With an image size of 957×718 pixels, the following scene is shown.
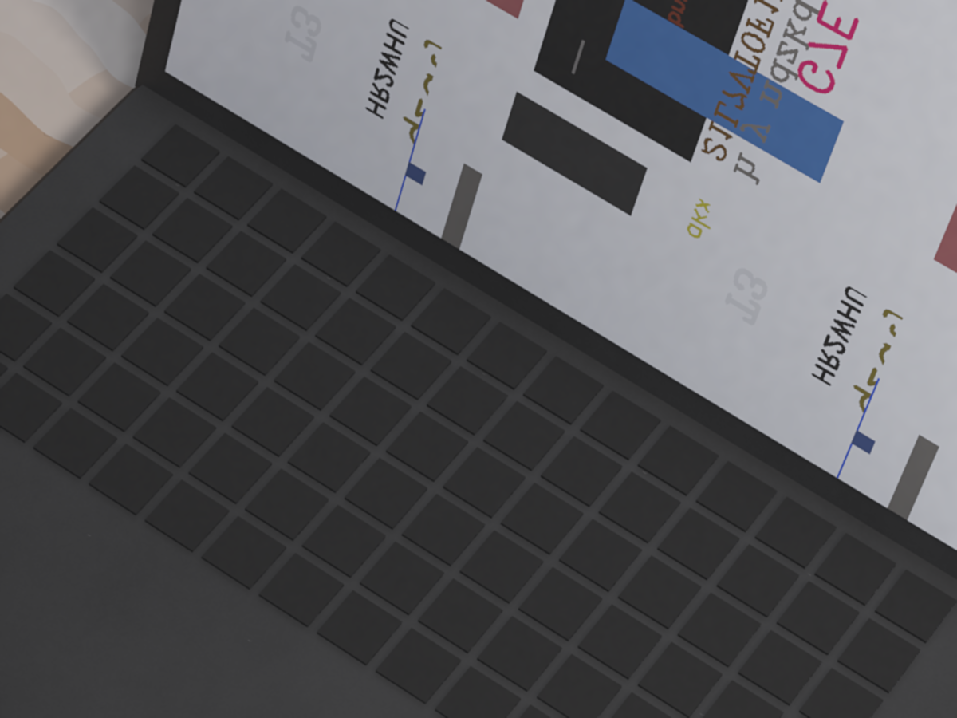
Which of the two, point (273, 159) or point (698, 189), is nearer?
point (698, 189)

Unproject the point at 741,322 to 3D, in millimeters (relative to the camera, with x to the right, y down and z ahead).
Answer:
(70, -10, 954)

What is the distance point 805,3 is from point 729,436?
0.136m

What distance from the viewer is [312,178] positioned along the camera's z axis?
3.328ft

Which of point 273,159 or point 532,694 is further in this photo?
point 273,159

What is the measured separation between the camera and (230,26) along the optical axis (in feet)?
3.295

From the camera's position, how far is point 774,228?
93.4 cm

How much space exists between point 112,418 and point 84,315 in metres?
0.035

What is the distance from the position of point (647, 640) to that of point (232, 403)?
13.2cm

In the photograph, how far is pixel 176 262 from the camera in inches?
39.24

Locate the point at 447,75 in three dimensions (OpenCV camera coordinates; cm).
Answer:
(-0.8, -7.7, 97.0)

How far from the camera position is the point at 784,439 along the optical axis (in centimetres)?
96.4

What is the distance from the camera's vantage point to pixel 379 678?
3.037 ft

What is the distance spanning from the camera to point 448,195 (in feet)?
3.245

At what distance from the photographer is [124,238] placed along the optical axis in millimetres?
1000

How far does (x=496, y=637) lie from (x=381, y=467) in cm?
6.0

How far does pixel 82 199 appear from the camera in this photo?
3.309ft

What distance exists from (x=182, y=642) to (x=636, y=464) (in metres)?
0.135

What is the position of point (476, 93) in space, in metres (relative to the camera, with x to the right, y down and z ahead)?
(-0.001, -0.072, 0.967)

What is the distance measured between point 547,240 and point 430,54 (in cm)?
6.0

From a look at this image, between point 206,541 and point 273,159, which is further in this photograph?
point 273,159
